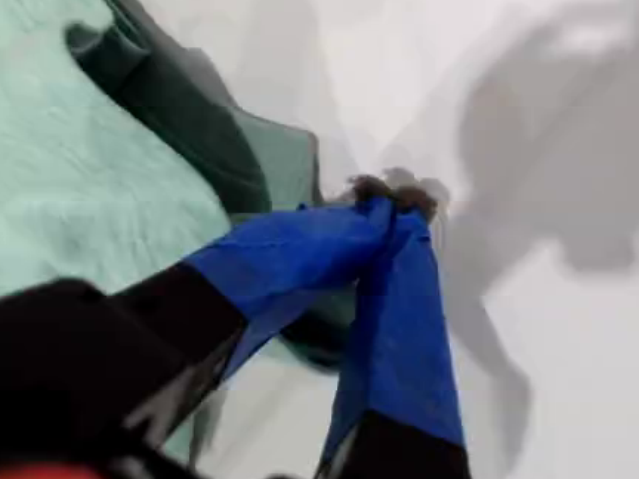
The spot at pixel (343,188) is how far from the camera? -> 20 centimetres
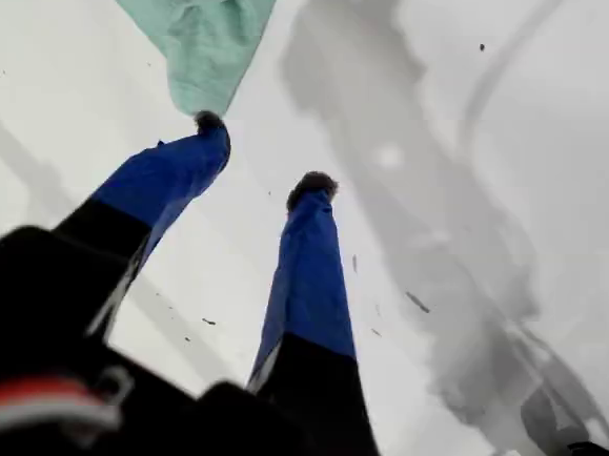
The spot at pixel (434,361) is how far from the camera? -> 29 centimetres
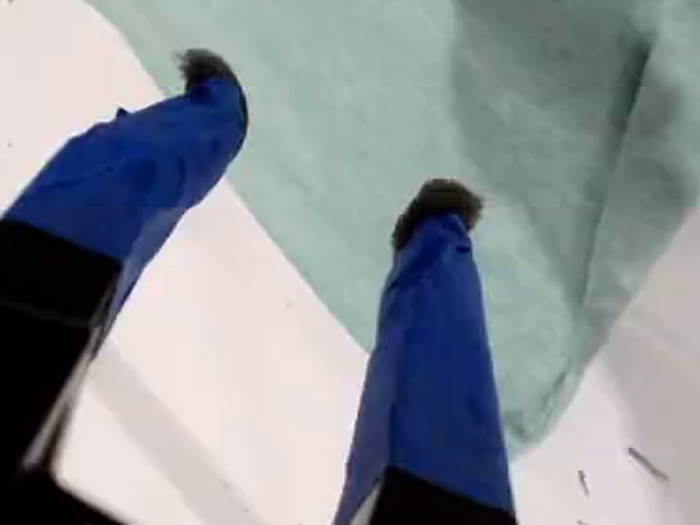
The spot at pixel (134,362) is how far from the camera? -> 42 centimetres
